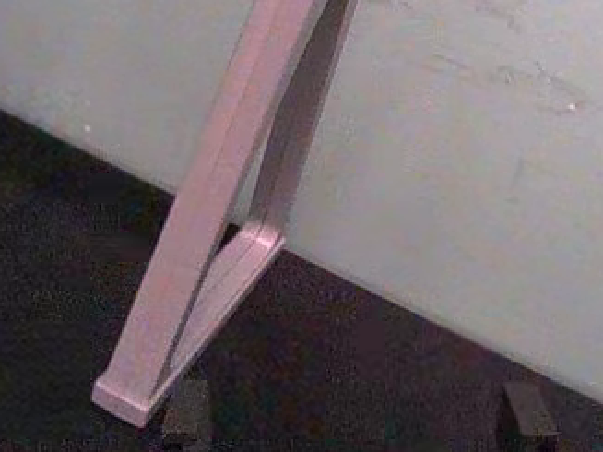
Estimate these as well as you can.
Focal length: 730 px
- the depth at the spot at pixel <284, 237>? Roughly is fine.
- 427 millimetres
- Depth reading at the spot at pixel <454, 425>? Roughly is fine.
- 377 millimetres
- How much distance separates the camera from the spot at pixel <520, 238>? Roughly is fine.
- 415 millimetres
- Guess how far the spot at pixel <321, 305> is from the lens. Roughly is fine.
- 421 millimetres
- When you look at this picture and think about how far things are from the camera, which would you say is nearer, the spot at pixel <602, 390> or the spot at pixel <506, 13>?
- the spot at pixel <506, 13>
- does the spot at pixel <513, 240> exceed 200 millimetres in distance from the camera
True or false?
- true
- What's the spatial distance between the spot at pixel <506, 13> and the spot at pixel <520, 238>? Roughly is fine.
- 128 millimetres
